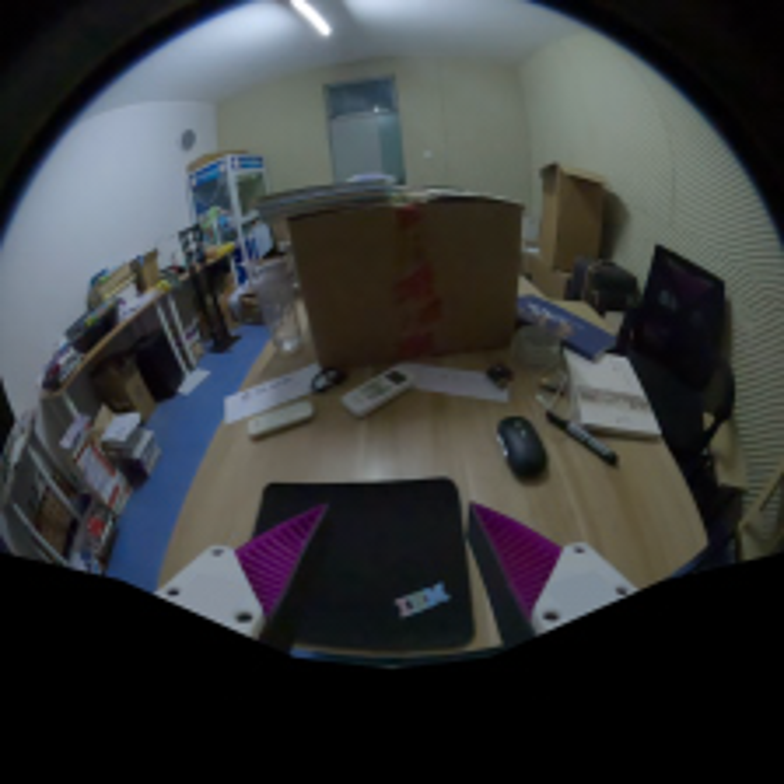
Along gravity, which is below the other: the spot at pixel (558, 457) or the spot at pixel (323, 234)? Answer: the spot at pixel (558, 457)
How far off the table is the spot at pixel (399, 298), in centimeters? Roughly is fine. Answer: approx. 14 cm
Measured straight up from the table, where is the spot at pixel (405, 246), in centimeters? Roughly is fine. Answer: approx. 23 cm
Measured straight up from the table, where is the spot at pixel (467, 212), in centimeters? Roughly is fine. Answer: approx. 28 cm
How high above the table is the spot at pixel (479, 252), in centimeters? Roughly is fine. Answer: approx. 21 cm
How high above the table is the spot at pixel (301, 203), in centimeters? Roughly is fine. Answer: approx. 33 cm
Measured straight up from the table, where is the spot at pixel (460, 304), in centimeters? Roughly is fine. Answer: approx. 11 cm
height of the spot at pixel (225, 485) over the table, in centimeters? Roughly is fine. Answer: approx. 0 cm
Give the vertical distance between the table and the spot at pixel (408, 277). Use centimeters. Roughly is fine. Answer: approx. 17 cm
